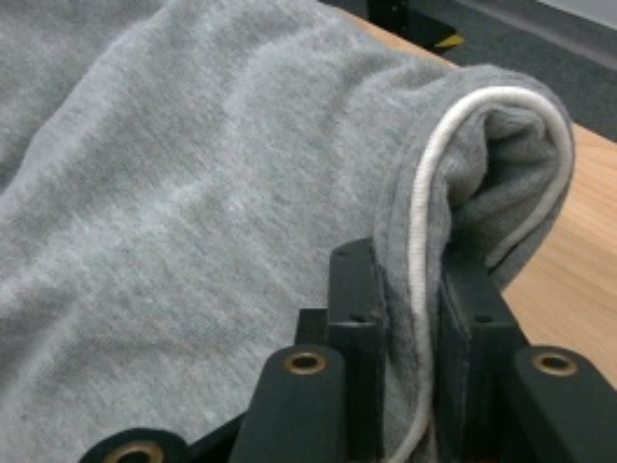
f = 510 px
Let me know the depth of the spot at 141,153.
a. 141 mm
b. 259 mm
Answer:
a
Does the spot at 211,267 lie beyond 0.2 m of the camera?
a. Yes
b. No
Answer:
b
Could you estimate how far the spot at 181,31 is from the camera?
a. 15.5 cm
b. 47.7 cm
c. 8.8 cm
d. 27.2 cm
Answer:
a
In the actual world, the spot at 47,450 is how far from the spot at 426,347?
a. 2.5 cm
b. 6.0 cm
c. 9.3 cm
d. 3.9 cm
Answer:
c
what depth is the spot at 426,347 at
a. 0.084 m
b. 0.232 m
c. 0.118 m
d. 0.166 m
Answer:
a
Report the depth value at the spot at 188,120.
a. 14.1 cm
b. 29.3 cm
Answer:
a
